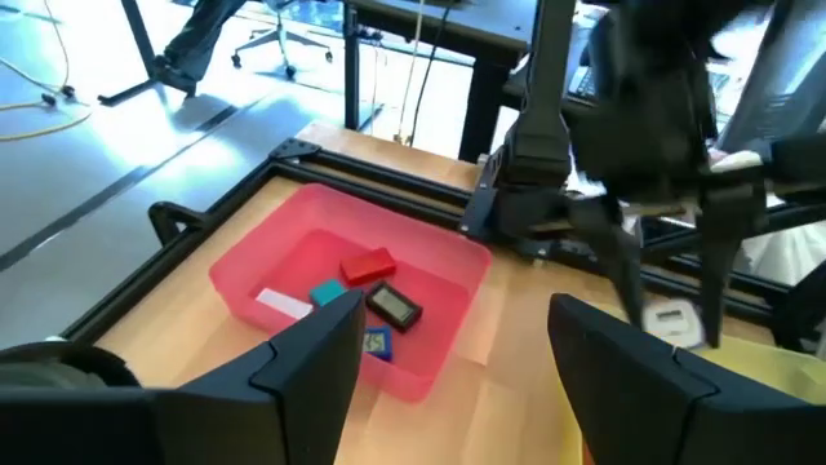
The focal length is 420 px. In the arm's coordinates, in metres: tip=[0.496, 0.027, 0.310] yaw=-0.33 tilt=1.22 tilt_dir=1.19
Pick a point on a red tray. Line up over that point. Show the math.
Red tray: pixel (258, 279)
Where the gripper would land: below the picture
Error right in the picture ≈ -0.162 m
Error up in the picture ≈ 0.272 m
Picture right, in the arm's axes = (cos(yaw), sin(yaw)) = (cos(-0.33), sin(-0.33)) = (0.946, -0.324)
Picture up, in the arm's axes = (-sin(yaw), cos(yaw)) = (0.324, 0.946)
Move = error right × picture right + error up × picture up = -0.162 × (0.946, -0.324) + 0.272 × (0.324, 0.946) = (-0.065, 0.310) m
New position = tip + move = (0.496, 0.027) + (-0.065, 0.310) = (0.431, 0.337) m
Length of the move = √((-0.065)² + 0.310²) = 0.317 m
Lined up already (within 0.02 m)? 0.317 ≥ 0.02, so no
